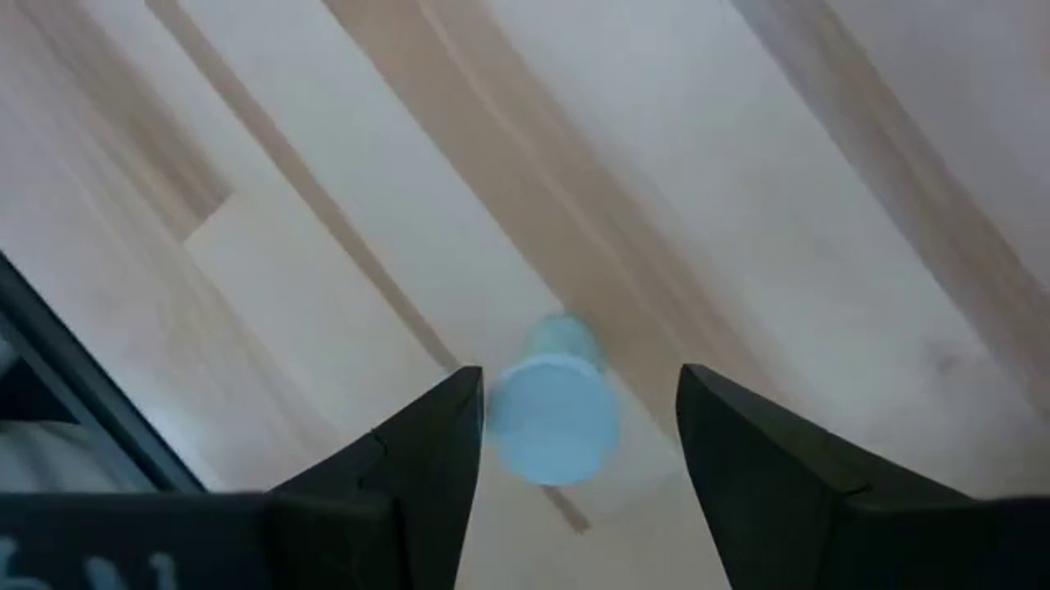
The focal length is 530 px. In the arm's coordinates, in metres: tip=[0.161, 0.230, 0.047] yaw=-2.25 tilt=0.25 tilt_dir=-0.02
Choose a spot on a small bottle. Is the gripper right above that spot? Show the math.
Small bottle: at (552, 422)
Spot straight below the gripper: (584, 387)
Error right in the picture ≈ -0.006 m
Error up in the picture ≈ -0.006 m
Picture right, in the arm's axes = (cos(yaw), sin(yaw)) = (cos(-2.25), sin(-2.25)) = (-0.628, -0.778)
Picture up, in the arm's axes = (-sin(yaw), cos(yaw)) = (0.778, -0.628)
Move = error right * picture right + error up * picture up = -0.006 * (-0.628, -0.778) + (-0.006) * (0.778, -0.628) = (-0.001, 0.008) m
New position = tip + move = (0.161, 0.230) + (-0.001, 0.008) = (0.160, 0.238) m
Distance to move = sqrt((-0.001)^2 + 0.008^2) = 0.008 m
Lined up (within 0.02 m)? 0.008 < 0.02, so yes
